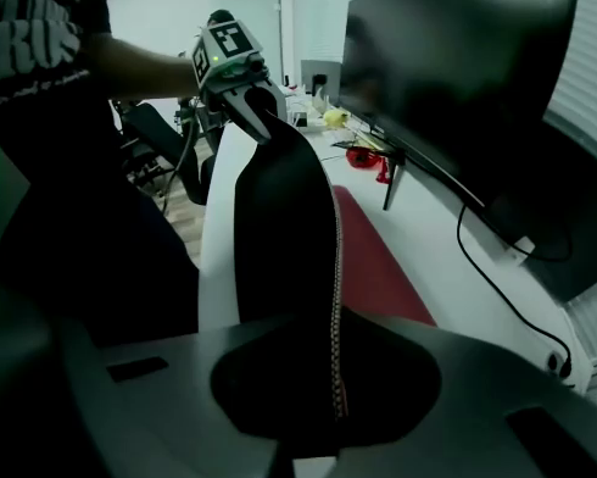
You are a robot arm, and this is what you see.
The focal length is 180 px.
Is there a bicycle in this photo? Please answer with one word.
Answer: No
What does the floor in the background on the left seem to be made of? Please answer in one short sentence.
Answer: The floor seems to be made of wood or a wood-look laminate.
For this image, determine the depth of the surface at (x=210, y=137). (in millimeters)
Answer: 1281 millimetres
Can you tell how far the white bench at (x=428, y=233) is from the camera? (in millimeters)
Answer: 312 millimetres
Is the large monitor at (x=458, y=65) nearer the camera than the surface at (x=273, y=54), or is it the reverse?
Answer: the large monitor at (x=458, y=65)
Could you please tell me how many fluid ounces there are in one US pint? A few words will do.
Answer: 16 US fluid ounces
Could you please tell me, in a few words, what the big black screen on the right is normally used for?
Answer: Displaying images or video
